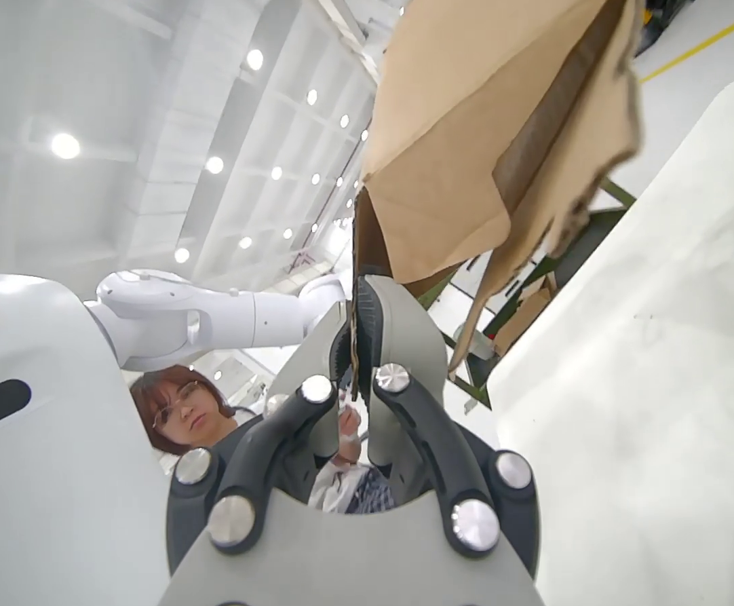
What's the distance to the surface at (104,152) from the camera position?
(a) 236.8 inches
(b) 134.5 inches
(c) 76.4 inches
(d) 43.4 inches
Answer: b
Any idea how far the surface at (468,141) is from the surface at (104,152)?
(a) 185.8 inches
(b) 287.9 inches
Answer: a
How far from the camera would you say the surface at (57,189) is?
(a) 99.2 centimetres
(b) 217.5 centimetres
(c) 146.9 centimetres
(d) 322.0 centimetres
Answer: d
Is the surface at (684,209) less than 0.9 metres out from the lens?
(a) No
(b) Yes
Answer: b
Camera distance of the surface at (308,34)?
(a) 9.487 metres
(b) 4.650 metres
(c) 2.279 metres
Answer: b
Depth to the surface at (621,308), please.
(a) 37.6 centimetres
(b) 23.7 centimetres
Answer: a
